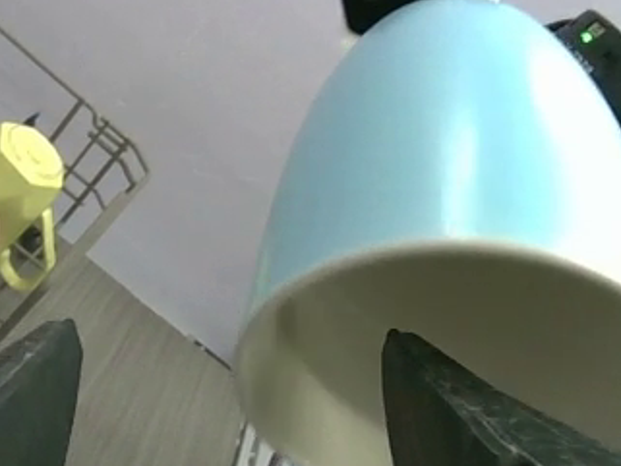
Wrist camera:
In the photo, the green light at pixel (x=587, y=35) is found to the right of the gripper.
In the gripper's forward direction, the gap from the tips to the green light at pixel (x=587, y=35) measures 18 centimetres.
